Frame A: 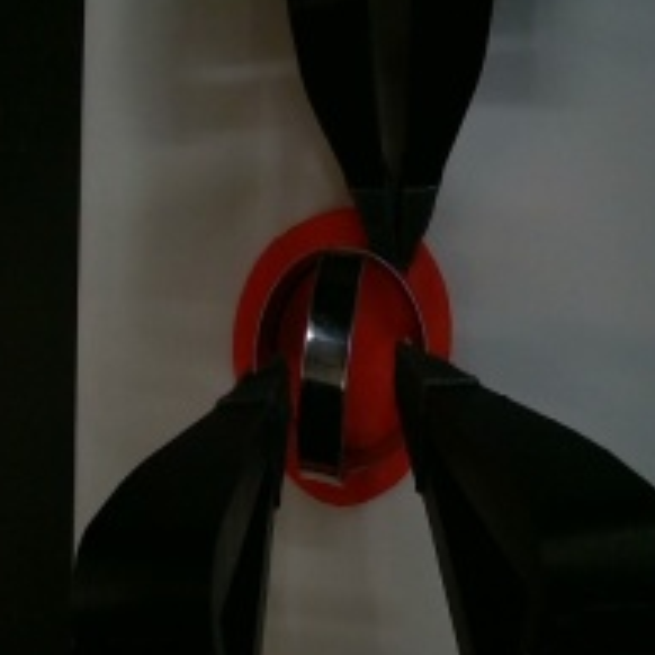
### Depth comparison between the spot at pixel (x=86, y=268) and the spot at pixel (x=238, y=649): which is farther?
The spot at pixel (x=86, y=268).

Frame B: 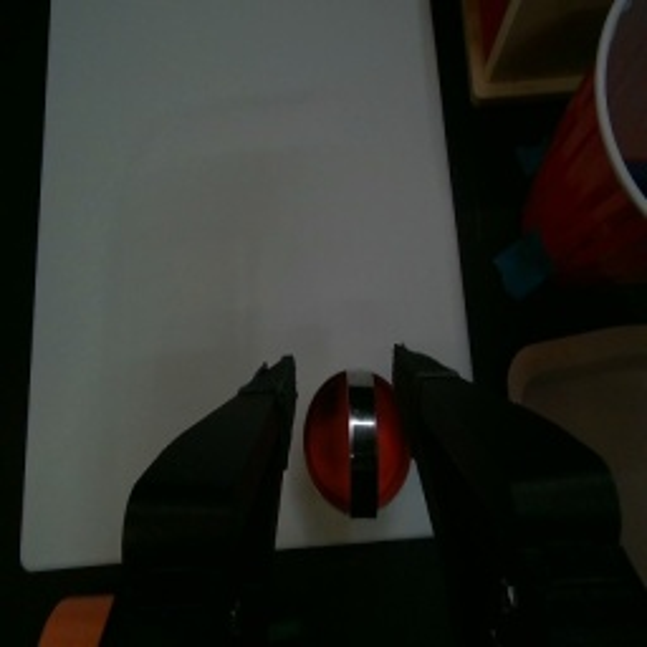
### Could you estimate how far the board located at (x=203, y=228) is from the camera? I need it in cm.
~23.7 cm.

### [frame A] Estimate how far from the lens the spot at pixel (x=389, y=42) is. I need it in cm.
~18.6 cm.

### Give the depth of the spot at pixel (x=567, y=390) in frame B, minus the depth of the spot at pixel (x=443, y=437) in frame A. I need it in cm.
13.6 cm.

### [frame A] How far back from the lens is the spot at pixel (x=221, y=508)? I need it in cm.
~7.8 cm.

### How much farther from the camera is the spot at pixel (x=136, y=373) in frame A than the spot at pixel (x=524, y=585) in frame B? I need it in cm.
13.8 cm.

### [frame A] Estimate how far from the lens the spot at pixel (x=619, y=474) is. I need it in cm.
~7.9 cm.

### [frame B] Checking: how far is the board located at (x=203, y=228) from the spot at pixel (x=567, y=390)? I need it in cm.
~23.5 cm.

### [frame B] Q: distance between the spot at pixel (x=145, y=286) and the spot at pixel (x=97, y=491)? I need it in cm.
~9.1 cm.

